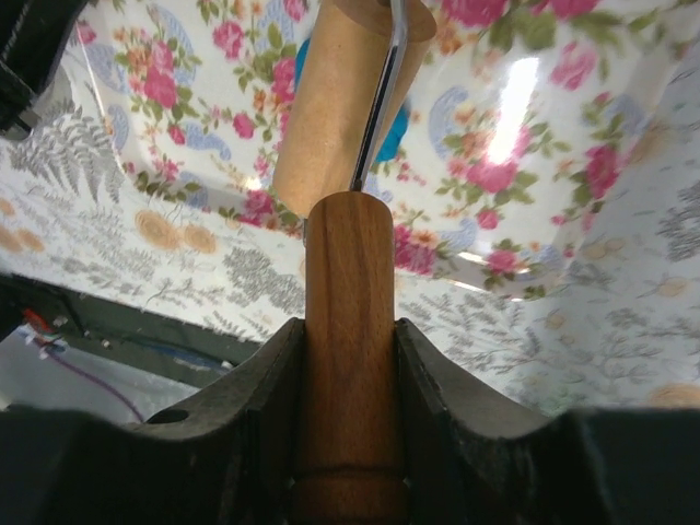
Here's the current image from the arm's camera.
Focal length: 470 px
In the actual world, the spot at (433, 492) is how far from the spot at (363, 219), in m? 0.085 metres
Please tell me the depth of the spot at (37, 241) as seen from the camera. Answer in m. 0.462 metres
Not the pixel distance, the real one: how far is the spot at (418, 347) from the spot at (199, 42), in m? 0.228 metres
i need the depth for the spot at (433, 492)
Answer in m. 0.071 metres
What's the depth of the spot at (176, 300) in this frame, in m? 0.445 metres
Report the point-to-point distance between the spot at (661, 168) and the spot at (176, 300). Answer in m. 0.391 metres
Which is further off, the spot at (661, 168) or the spot at (199, 42)? The spot at (199, 42)
Say which is more distant from the camera: the spot at (363, 219) or the spot at (418, 347). The spot at (363, 219)
